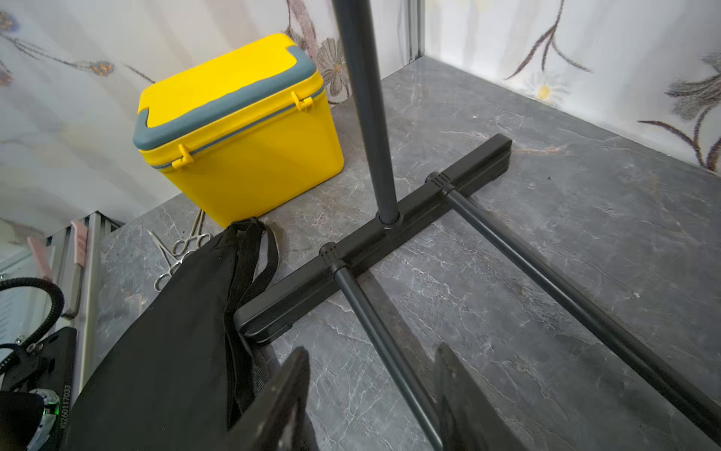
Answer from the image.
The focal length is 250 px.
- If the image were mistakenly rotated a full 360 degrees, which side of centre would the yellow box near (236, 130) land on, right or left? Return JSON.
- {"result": "left"}
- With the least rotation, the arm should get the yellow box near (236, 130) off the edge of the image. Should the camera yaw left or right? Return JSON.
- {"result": "right"}
